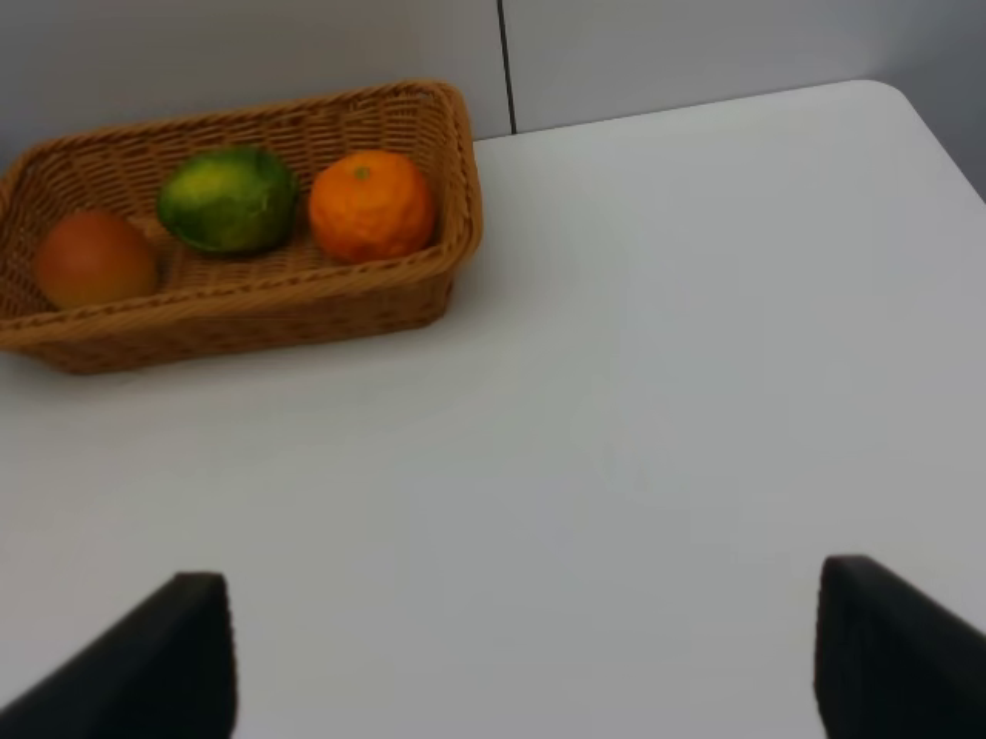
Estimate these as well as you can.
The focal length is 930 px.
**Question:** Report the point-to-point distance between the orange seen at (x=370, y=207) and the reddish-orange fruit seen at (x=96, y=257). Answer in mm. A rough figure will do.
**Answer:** I'd say 160 mm.

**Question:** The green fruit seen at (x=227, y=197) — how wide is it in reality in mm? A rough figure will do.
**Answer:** Looks like 84 mm.

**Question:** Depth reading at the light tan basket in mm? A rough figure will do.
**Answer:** Around 513 mm.

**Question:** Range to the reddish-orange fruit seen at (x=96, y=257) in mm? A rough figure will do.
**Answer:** It's roughly 540 mm from the lens.

